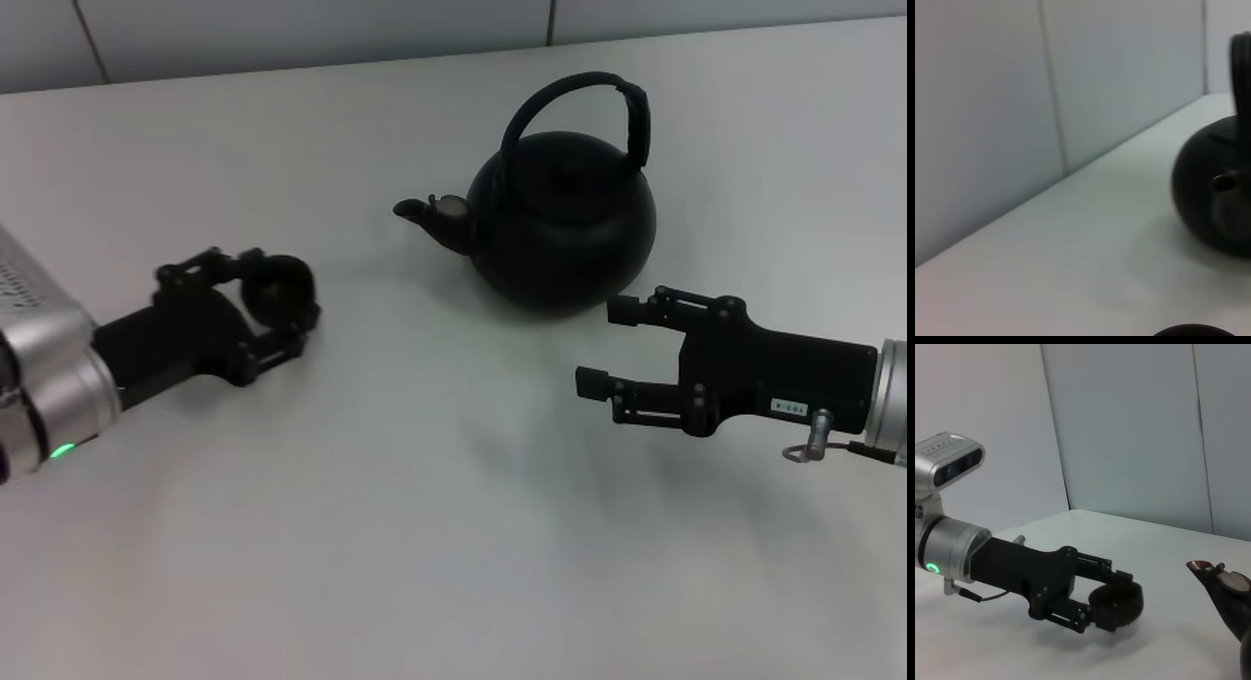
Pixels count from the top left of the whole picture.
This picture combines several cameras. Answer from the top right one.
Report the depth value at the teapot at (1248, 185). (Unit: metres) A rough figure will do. The depth is 0.27m.
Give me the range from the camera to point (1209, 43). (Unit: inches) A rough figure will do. 31in or so.
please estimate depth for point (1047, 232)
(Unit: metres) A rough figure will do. Depth: 0.40m.
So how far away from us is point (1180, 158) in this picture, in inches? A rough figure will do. About 13in.
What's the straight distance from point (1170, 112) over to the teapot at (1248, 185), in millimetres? approx 459mm
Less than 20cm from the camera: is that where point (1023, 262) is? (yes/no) no
